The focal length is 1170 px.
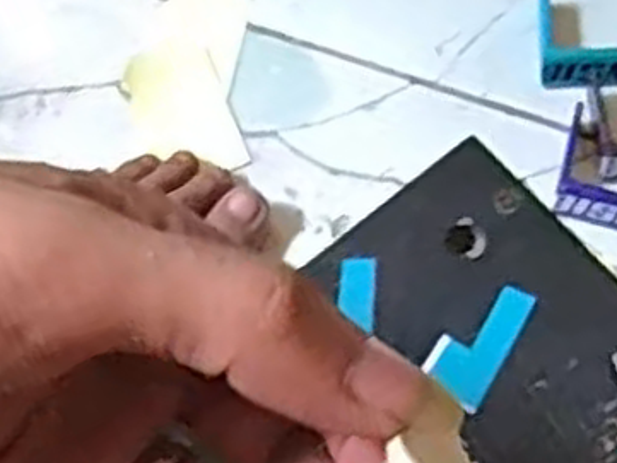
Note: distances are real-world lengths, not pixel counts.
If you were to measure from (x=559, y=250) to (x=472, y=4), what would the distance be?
0.242 meters

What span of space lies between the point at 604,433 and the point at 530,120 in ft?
0.774

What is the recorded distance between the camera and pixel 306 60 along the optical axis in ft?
2.010

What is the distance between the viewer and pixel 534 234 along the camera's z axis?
1.356ft

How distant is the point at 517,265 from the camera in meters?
0.409

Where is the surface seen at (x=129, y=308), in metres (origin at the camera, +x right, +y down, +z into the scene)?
(-0.028, 0.012, 0.184)

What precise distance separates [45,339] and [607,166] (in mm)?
416

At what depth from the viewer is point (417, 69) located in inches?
23.82

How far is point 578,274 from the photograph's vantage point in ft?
1.324

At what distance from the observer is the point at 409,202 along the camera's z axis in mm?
428

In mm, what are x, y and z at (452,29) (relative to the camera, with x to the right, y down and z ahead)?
(75, -105, 612)

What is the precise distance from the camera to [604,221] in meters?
0.546

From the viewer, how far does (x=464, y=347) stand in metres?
0.399

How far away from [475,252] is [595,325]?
0.168 feet

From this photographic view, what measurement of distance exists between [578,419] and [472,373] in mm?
39

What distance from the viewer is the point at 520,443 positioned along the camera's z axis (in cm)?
38.9

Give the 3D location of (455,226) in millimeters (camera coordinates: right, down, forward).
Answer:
(54, -2, 422)
